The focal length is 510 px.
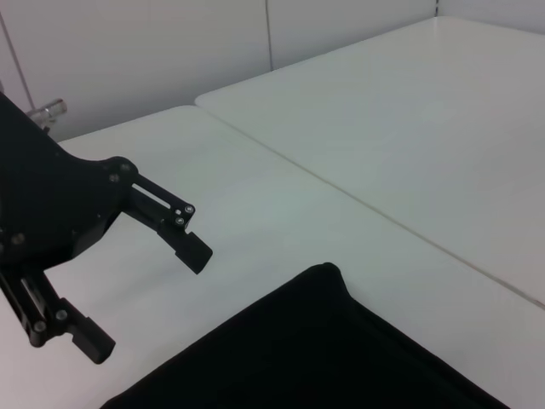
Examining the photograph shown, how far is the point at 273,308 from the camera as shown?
409mm

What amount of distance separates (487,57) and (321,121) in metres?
0.345

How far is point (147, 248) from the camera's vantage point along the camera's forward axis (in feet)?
1.626

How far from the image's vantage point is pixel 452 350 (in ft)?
1.207

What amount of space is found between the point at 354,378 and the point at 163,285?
7.37 inches

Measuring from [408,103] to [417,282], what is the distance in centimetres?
37.0

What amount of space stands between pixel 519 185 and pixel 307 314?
28.3cm

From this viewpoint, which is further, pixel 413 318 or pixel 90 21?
pixel 90 21

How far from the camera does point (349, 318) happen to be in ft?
1.292

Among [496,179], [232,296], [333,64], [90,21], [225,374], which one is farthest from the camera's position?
[333,64]

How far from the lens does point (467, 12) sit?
1001mm

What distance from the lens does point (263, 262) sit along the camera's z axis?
0.465 m

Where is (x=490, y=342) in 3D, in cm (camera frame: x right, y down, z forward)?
(15.2, 9.8, 37.1)

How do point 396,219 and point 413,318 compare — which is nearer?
point 413,318

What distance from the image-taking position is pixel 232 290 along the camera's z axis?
43.7 centimetres

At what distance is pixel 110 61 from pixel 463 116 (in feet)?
1.649

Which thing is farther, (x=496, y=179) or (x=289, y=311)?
(x=496, y=179)

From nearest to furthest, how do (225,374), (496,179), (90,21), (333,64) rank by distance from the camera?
(225,374)
(496,179)
(90,21)
(333,64)

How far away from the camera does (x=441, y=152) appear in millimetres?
604

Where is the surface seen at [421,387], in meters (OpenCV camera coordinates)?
(0.094, 0.119, 0.341)

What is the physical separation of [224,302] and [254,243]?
8.0 centimetres

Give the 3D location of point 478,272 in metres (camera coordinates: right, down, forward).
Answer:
(0.167, 0.055, 0.433)

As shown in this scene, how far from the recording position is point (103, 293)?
0.448 metres
